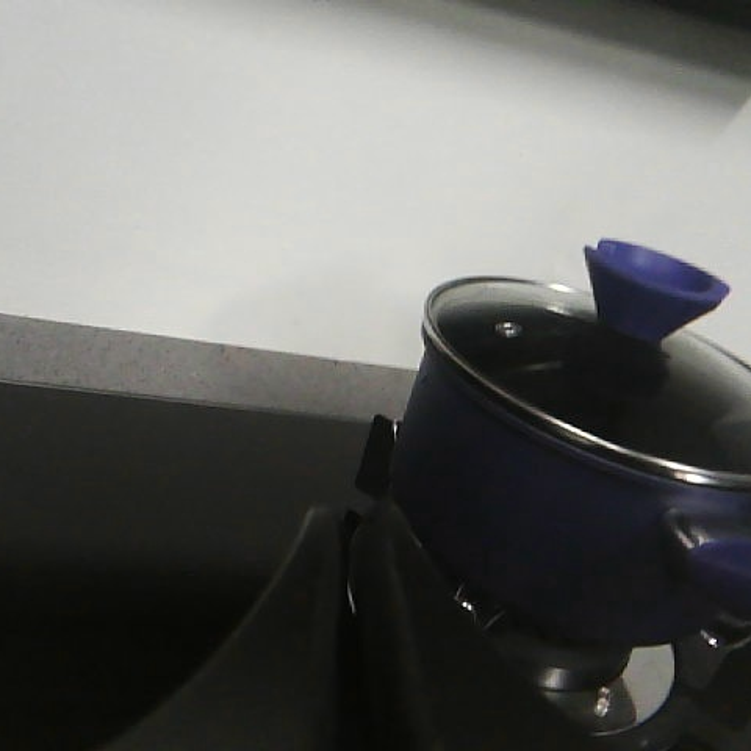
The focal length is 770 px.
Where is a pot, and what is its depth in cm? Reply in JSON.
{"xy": [595, 465], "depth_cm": 26.4}
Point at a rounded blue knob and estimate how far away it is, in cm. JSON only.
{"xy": [650, 293], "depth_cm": 28.9}
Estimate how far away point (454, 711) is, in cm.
6.6
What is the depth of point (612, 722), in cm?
34.1
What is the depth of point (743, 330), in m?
0.663
